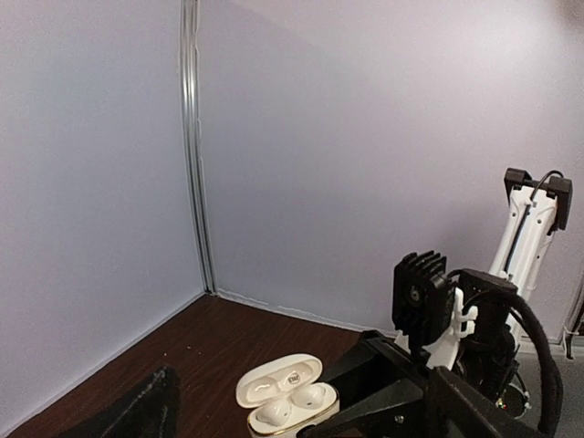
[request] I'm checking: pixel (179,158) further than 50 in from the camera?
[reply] No
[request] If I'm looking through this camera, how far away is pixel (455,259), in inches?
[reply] Approximately 24 in
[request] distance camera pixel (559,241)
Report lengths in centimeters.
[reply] Approximately 49 cm
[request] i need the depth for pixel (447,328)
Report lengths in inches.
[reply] Approximately 6 in
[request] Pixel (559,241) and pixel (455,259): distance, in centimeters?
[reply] Approximately 25 cm
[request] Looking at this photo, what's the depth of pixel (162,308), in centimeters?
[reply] Approximately 76 cm
